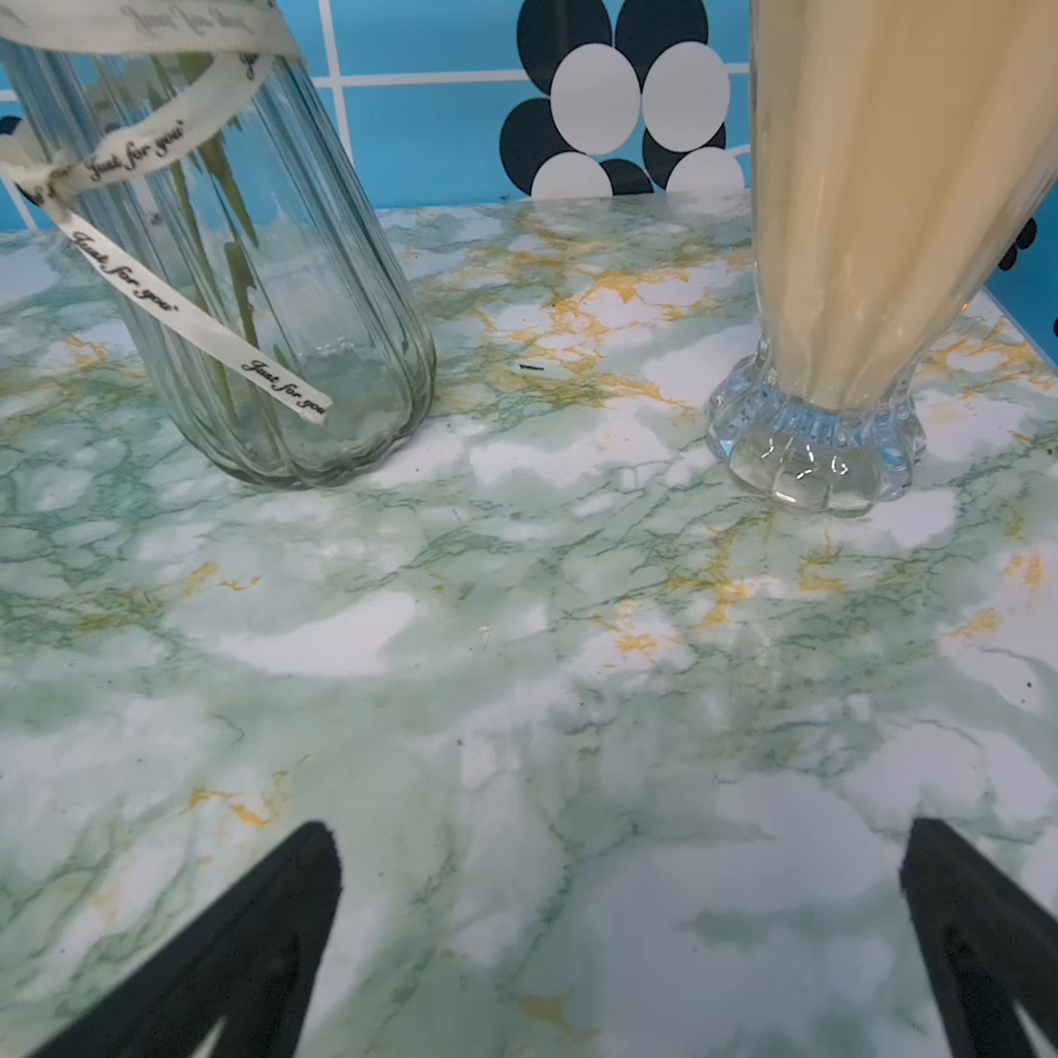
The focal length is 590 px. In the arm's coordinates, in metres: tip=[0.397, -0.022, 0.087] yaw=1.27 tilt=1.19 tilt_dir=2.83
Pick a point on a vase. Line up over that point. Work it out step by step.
Vase: at (921, 112)
Where the gripper would land: (603, 938)
Gap right in the image ≈ 0.073 m
Gap up in the image ≈ 0.138 m
Image right, in the arm's axes = (cos(yaw), sin(yaw)) = (cos(1.27), sin(1.27)) = (0.296, 0.955)
Image up, in the arm's axes = (-sin(yaw), cos(yaw)) = (-0.955, 0.296)
Move = gap right · image right + gap up · image up = 0.073 · (0.296, 0.955) + 0.138 · (-0.955, 0.296) = (-0.110, 0.111) m
New position = tip + move = (0.397, -0.022) + (-0.110, 0.111) = (0.287, 0.089) m
Length of the move = √((-0.110)² + 0.111²) = 0.156 m
Already lined up (within 0.02 m)? 0.156 ≥ 0.02, so no
